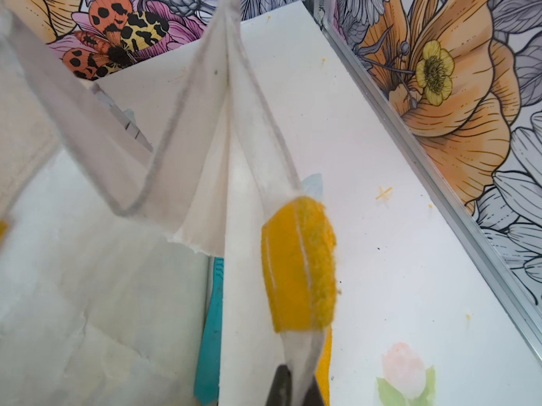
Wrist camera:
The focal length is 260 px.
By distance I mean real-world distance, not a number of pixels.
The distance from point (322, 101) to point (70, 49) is 13.9 inches.
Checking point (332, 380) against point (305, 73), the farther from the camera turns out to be point (305, 73).
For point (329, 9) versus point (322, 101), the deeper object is point (329, 9).
